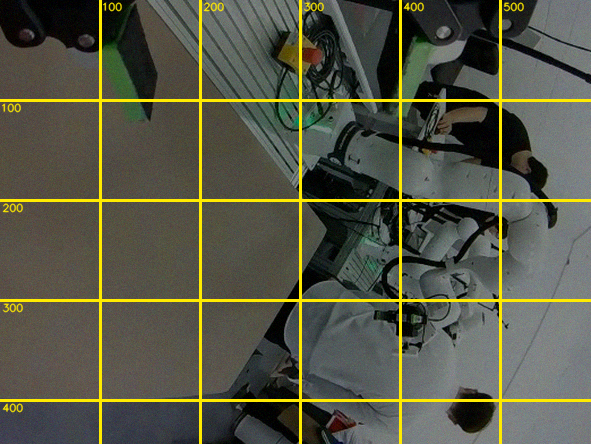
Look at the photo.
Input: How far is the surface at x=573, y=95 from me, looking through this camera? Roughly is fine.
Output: 299cm
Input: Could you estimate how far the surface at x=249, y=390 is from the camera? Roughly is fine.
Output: 374cm
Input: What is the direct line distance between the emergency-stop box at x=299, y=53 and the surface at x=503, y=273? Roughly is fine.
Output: 75cm
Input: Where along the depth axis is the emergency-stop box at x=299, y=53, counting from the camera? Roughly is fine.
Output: 88cm
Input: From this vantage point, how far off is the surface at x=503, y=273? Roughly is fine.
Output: 97cm
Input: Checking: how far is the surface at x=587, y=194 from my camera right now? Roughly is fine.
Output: 349cm
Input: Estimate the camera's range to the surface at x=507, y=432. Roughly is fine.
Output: 320cm
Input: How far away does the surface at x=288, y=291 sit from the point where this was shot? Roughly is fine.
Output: 123cm
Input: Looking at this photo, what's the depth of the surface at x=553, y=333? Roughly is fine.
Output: 339cm
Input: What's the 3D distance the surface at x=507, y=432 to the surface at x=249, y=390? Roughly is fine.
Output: 256cm
